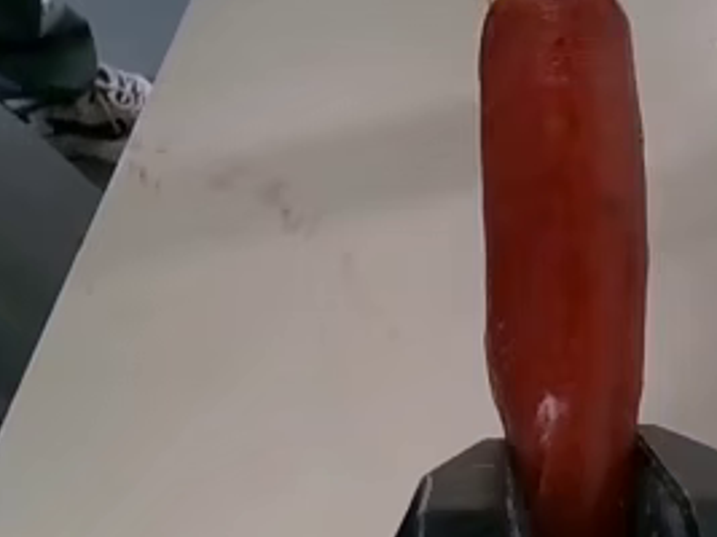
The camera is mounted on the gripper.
Identify the one closer to the camera: the spot at pixel 578,261 or the spot at pixel 108,358.
A. the spot at pixel 578,261
B. the spot at pixel 108,358
Answer: A.
What is the depth value of the slim dark-red sausage near 565,221?
A. 87 millimetres
B. 42 millimetres
Answer: A.
From where this photo was taken, how far away is the spot at pixel 592,55?
A. 232 millimetres
B. 145 millimetres
C. 91 millimetres
Answer: C.
How much farther from the viewer is the spot at pixel 12,492 than the spot at pixel 586,401?
A. 27 millimetres
B. 50 millimetres
C. 95 millimetres
D. 14 millimetres
Answer: C.
Distance of the spot at pixel 578,261 relative to the slim dark-red sausage near 565,221?
Answer: 4 millimetres.
